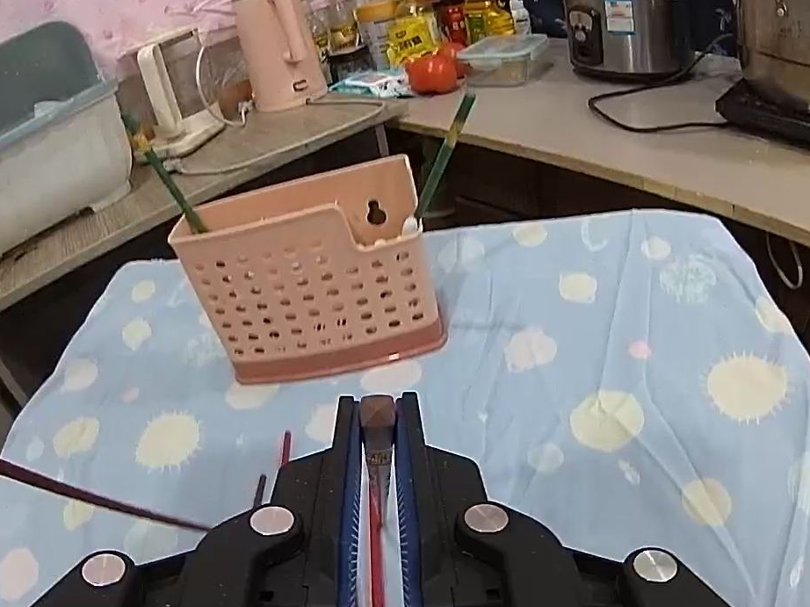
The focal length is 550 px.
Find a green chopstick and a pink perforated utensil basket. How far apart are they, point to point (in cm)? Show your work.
Green chopstick: pixel (183, 203), depth ≈ 42.9 cm
Pink perforated utensil basket: pixel (305, 274), depth ≈ 40.3 cm
Offset across the image ≈ 12.3 cm
Depth offset = 42.9 − 40.3 = 2.6 cm
Total distance = √(offset across the image² + depth offset²) = √(12.3² + 2.6²) = 12.6 cm
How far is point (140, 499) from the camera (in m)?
0.369
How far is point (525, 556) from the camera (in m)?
0.066
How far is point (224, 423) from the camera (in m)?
0.426
